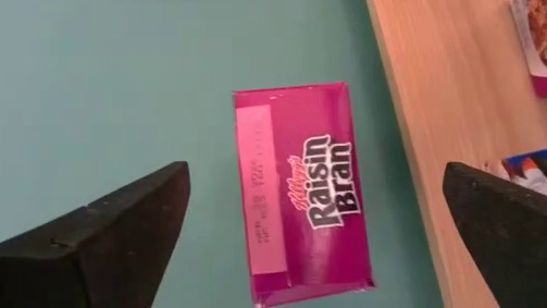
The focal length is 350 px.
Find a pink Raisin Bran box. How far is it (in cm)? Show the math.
Location: (309, 262)
Edge pixels: (243, 199), (360, 188)
Size in pixels = √((360 - 243)² + (199 - 188)²) = 118 px
Actual size ≈ 3.8 cm
Depth = focal length · actual size / size in pixels = 350 · 3.8 / 118 = 11.3 cm
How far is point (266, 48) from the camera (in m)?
0.263
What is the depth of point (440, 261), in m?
0.186
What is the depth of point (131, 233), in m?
0.074
